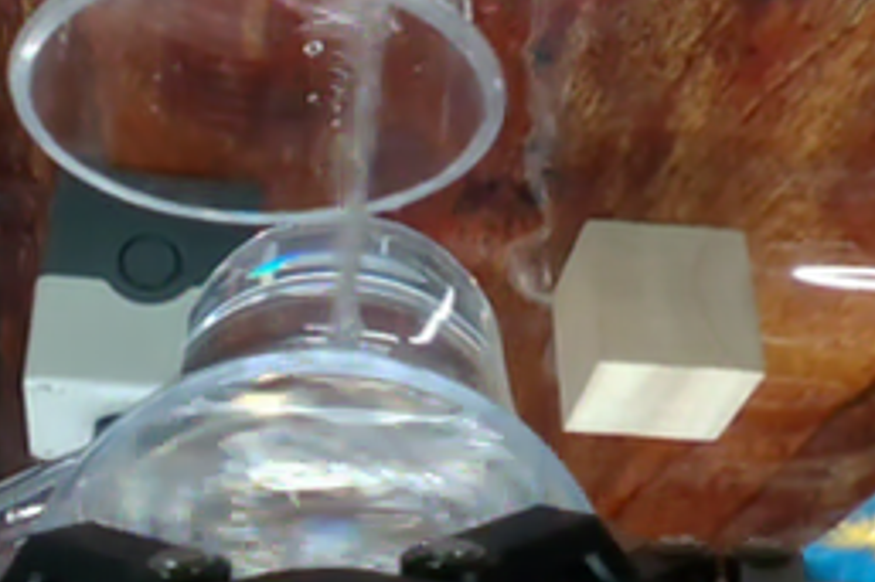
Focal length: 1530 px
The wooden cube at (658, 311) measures 7 centimeters across.
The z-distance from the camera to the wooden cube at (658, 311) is 55 centimeters.
